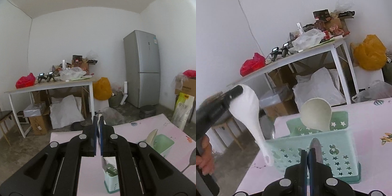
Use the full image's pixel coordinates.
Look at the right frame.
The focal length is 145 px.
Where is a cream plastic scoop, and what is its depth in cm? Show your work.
Location: (316, 113)
Edge pixels: (299, 112), (331, 116)
Apparent size = √((331 − 299)² + (116 − 112)²) = 32 px
Physical size ≈ 5.9 cm
Distance = focal length × physical size / apparent size = 145 × 5.9 / 32 = 26.7 cm
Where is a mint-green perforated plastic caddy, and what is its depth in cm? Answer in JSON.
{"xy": [339, 154], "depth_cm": 23.5}
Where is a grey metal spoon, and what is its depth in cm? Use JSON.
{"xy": [266, 128], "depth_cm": 30.9}
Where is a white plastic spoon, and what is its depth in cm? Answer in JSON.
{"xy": [247, 106], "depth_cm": 27.6}
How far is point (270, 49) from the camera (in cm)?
233.4
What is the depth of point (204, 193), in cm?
17.4
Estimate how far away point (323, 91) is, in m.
1.576
